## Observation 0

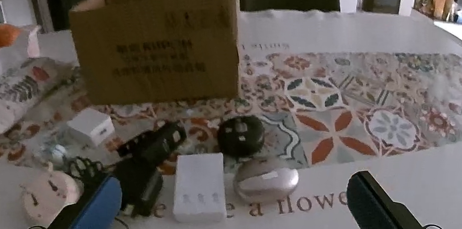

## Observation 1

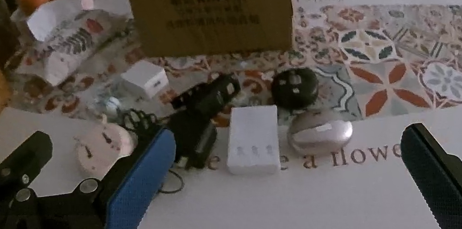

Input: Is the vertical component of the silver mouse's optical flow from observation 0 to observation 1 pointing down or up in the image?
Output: up
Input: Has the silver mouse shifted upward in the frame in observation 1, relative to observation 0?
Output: yes
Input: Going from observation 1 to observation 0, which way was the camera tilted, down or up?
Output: up
